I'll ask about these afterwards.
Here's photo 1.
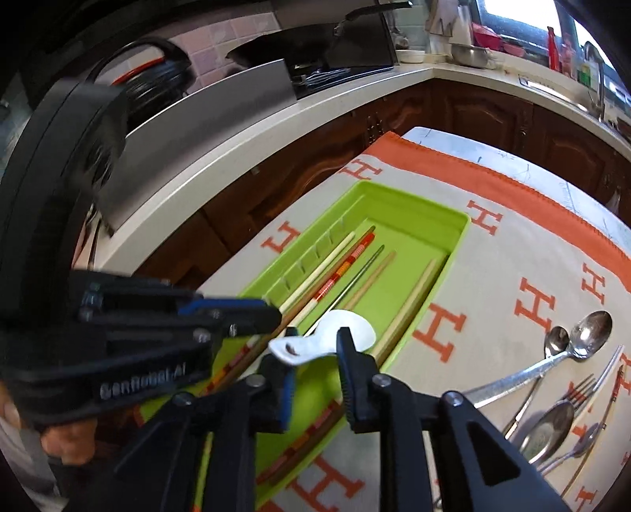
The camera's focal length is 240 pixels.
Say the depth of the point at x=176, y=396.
2.5 inches

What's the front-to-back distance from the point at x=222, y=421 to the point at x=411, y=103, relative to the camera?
18.7 inches

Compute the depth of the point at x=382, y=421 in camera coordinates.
2.6 inches

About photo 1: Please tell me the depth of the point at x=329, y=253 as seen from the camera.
9.3 inches

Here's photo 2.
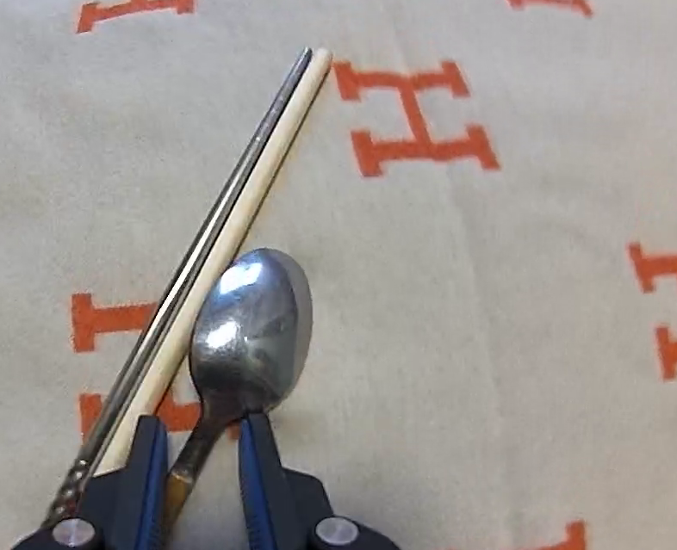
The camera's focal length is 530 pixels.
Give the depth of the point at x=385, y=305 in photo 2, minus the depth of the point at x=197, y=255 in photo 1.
-6.6 inches

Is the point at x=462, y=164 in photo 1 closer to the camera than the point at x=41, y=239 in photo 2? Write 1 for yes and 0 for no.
0

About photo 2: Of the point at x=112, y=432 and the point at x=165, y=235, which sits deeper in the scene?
the point at x=165, y=235

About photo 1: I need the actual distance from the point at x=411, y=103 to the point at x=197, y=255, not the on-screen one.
26.7 inches

